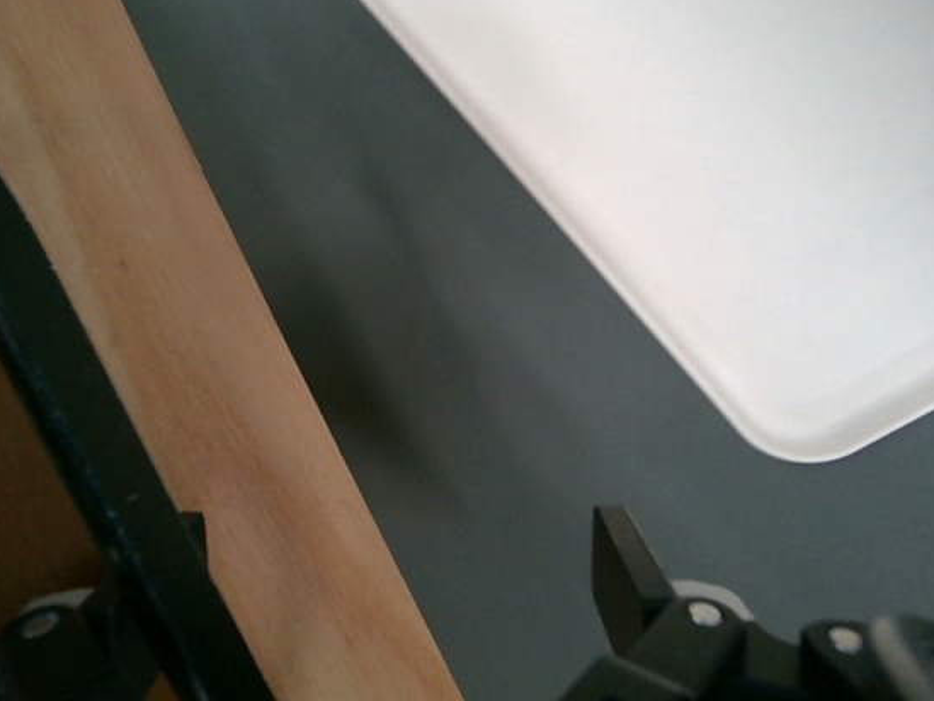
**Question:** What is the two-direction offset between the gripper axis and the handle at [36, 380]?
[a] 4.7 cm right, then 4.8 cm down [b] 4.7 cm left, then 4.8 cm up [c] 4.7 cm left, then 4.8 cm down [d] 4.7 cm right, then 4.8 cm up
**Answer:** b

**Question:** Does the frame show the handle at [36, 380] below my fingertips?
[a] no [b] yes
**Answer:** a

